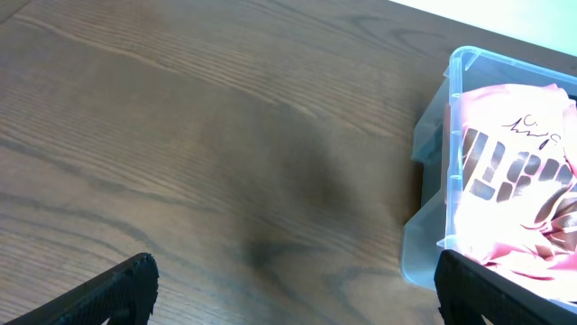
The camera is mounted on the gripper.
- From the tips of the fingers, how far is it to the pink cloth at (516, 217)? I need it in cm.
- 23.4 cm
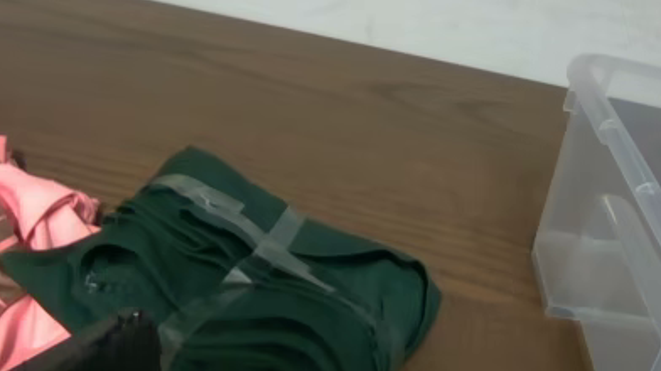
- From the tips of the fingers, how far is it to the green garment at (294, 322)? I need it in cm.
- 13.4 cm
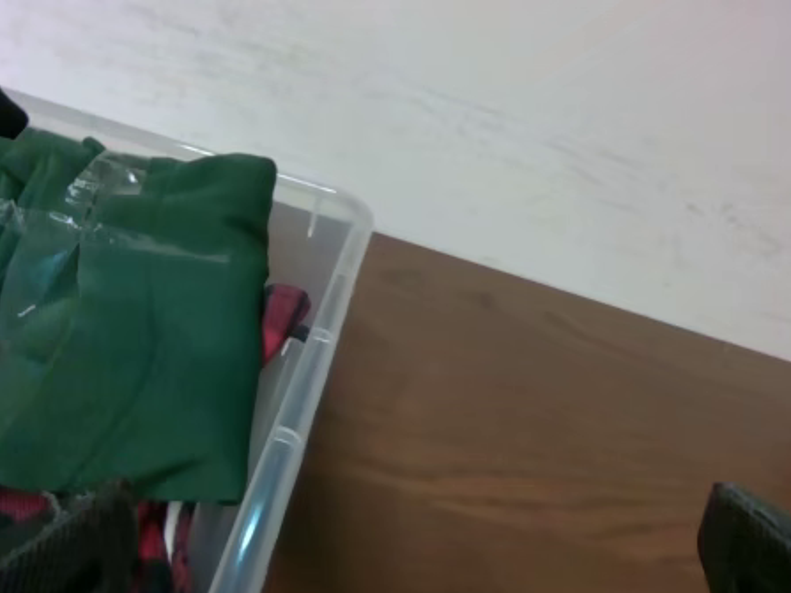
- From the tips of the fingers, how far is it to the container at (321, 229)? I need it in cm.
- 23.4 cm
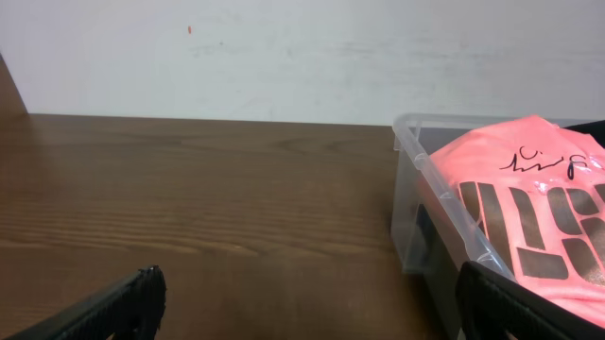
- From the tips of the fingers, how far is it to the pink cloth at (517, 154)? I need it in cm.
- 18.3 cm
